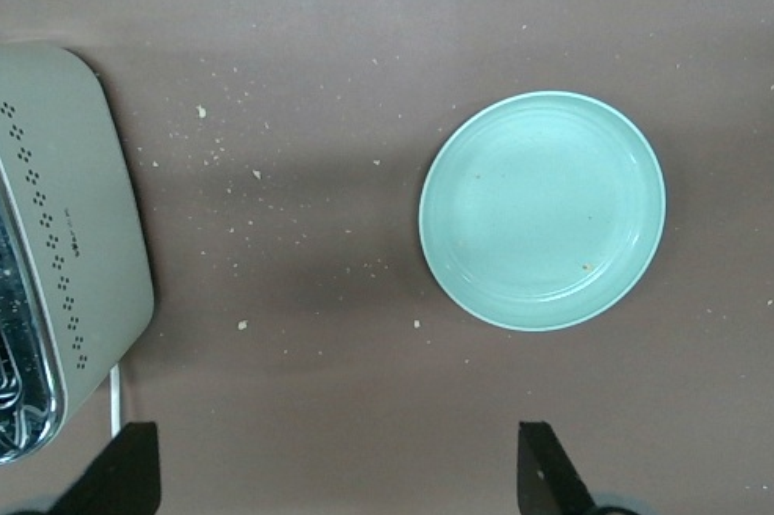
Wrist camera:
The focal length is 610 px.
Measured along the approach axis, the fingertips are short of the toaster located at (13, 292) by 16.3 cm.
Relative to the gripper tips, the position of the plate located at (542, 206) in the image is higher.
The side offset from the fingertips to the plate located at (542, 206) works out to 14.5 cm to the right.
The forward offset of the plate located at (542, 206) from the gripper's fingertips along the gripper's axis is 34.3 cm.
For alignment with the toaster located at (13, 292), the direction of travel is left.
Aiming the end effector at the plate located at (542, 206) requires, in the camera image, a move up.
